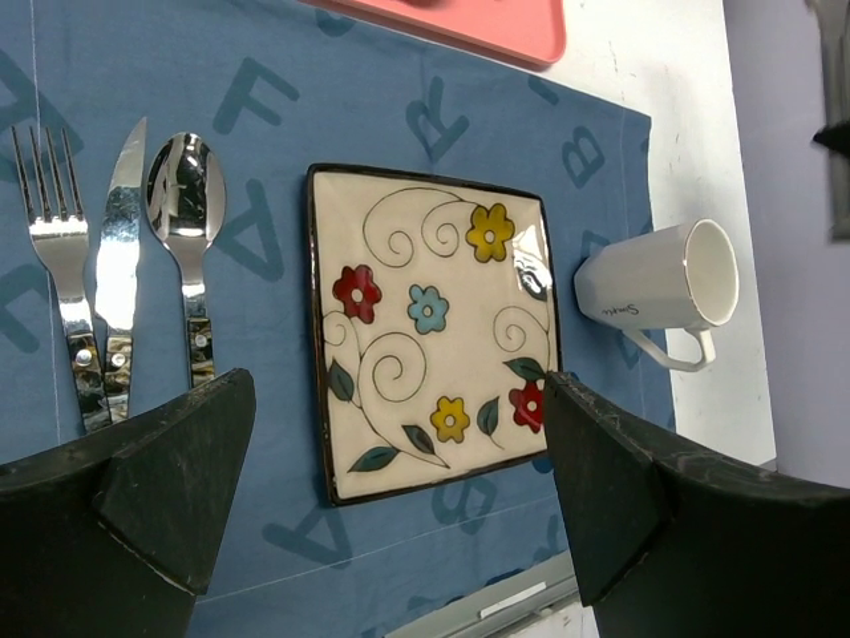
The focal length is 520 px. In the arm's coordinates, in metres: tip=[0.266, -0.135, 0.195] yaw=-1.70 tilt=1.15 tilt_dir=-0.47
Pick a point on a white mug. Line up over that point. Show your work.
White mug: at (671, 278)
Spot straight below the gripper: (219, 393)
Gap right in the picture ~ 0.294 m
Gap up in the picture ~ 0.087 m
Picture right, in the arm's axes = (cos(yaw), sin(yaw)) = (cos(-1.70), sin(-1.70)) = (-0.129, -0.992)
Picture up, in the arm's axes = (-sin(yaw), cos(yaw)) = (0.992, -0.129)
Move = gap right * picture right + gap up * picture up = 0.294 * (-0.129, -0.992) + 0.087 * (0.992, -0.129) = (0.048, -0.303) m
Goal = tip + move = (0.266, -0.135) + (0.048, -0.303) = (0.314, -0.438) m
Distance to move = sqrt(0.048**2 + (-0.303)**2) = 0.307 m
Lined up before moving (within 0.02 m)? 0.307 >= 0.02, so no
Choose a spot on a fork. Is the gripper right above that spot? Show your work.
Fork: at (57, 233)
Spot straight below the gripper: (219, 393)
Gap right in the picture ~ -0.083 m
Gap up in the picture ~ 0.078 m
Picture right, in the arm's axes = (cos(yaw), sin(yaw)) = (cos(-1.70), sin(-1.70)) = (-0.129, -0.992)
Picture up, in the arm's axes = (-sin(yaw), cos(yaw)) = (0.992, -0.129)
Move = gap right * picture right + gap up * picture up = -0.083 * (-0.129, -0.992) + 0.078 * (0.992, -0.129) = (0.088, 0.072) m
Goal = tip + move = (0.266, -0.135) + (0.088, 0.072) = (0.354, -0.063) m
Distance to move = sqrt(0.088**2 + 0.072**2) = 0.114 m
Lined up (within 0.02 m)? 0.114 >= 0.02, so no
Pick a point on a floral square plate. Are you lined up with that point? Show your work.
Floral square plate: at (434, 309)
Spot straight below the gripper: (219, 393)
Gap right in the picture ~ 0.144 m
Gap up in the picture ~ 0.062 m
Picture right, in the arm's axes = (cos(yaw), sin(yaw)) = (cos(-1.70), sin(-1.70)) = (-0.129, -0.992)
Picture up, in the arm's axes = (-sin(yaw), cos(yaw)) = (0.992, -0.129)
Move = gap right * picture right + gap up * picture up = 0.144 * (-0.129, -0.992) + 0.062 * (0.992, -0.129) = (0.043, -0.151) m
Goal = tip + move = (0.266, -0.135) + (0.043, -0.151) = (0.309, -0.286) m
Distance to move = sqrt(0.043**2 + (-0.151)**2) = 0.157 m
Lined up (within 0.02 m)? 0.157 >= 0.02, so no
